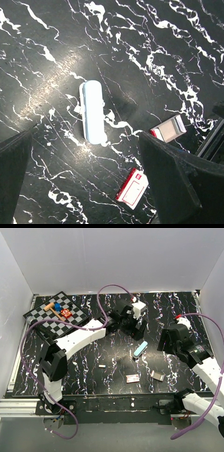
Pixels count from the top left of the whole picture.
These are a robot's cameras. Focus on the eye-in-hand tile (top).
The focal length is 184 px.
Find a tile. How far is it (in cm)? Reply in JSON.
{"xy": [168, 128], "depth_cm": 37.0}
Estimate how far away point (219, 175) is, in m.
0.060
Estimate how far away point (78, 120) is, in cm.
33.1
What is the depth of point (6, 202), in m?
0.103
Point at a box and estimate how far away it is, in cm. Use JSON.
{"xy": [133, 188], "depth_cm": 34.4}
